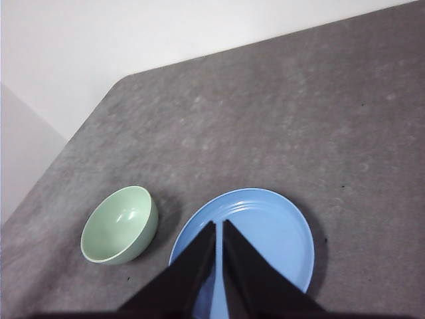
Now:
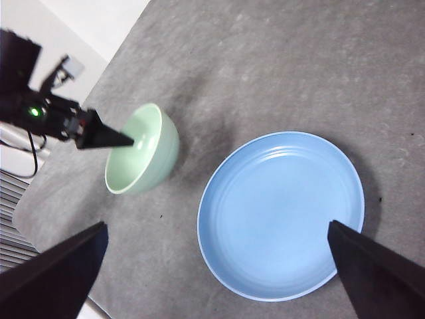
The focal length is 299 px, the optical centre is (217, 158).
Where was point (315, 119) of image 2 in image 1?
[267, 178]
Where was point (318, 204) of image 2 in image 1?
[276, 249]
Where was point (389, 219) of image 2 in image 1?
[334, 256]
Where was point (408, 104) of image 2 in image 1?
[337, 164]
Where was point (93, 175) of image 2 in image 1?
[52, 245]
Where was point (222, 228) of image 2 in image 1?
hidden
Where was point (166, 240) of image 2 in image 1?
hidden
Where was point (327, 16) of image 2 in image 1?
[268, 100]
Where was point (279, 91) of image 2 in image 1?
[235, 157]
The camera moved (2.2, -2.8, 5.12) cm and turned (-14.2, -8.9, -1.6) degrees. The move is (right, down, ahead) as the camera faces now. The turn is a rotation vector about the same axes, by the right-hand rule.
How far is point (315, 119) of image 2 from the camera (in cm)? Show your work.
Match in image 1: (267, 178)
Lens distortion: small
With the camera's turn undone = (267, 178) rotated by (14.2, 8.9, 1.6) degrees = (318, 105)
Parallax in y = 105 - 119 = -14 px
Pixels from centre = 105 - 158 = -53 px
Depth = (focal length * move down - pixels from centre * move ahead) / parallax = (299 * (-2.8) - (-53) * 5.12) / (-14) = (-837.2 - (-271.36)) / (-14) = -565.84 / (-14) = 40.4 cm
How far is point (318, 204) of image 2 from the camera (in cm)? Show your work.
Match in image 1: (276, 249)
Lens distortion: small
With the camera's turn undone = (276, 249) rotated by (14.2, 8.9, 1.6) degrees = (321, 176)
Parallax in y = 176 - 204 = -28 px
Pixels from centre = 176 - 158 = 18 px
Depth = (focal length * move down - pixels from centre * move ahead) / parallax = (299 * (-2.8) - 18 * 5.12) / (-28) = (-837.2 - 92.16) / (-28) = -929.36 / (-28) = 33.2 cm
